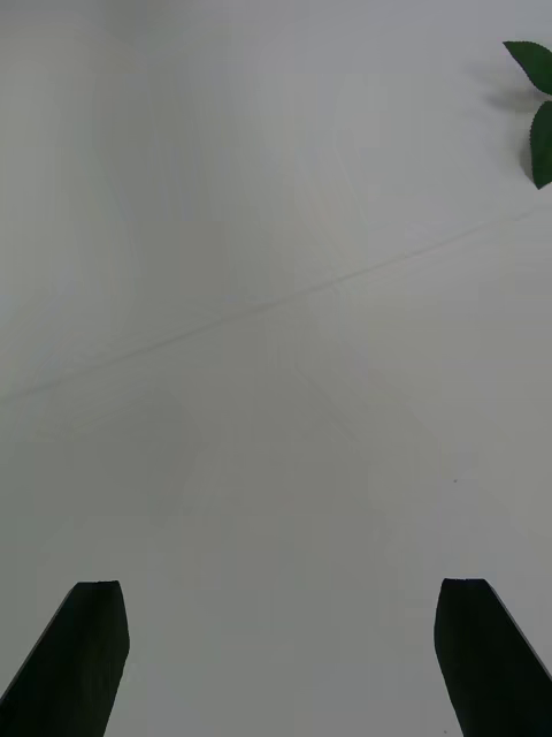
**Question:** closest to cam between the point at (119, 492) and the point at (137, 184)?
**Answer:** the point at (119, 492)

**Question:** Which lies at the greater depth: the point at (29, 165) or the point at (133, 294)?
**Answer:** the point at (29, 165)

**Question:** Where along the depth axis is the point at (129, 363), counting from the camera? A rough figure will do.
**Answer:** 33 centimetres

**Question:** Report the depth value at the point at (66, 440). A rough figure will do.
**Answer:** 32 centimetres

**Question:** What distance is the point at (139, 423) from the camera at? A rough figure will do.
**Answer:** 31 centimetres

